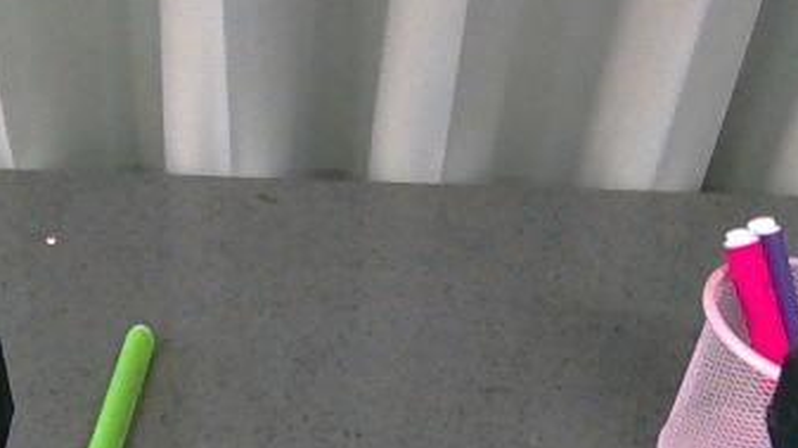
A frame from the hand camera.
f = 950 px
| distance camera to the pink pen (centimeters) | 38 |
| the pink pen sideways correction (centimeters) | 18 to the right |
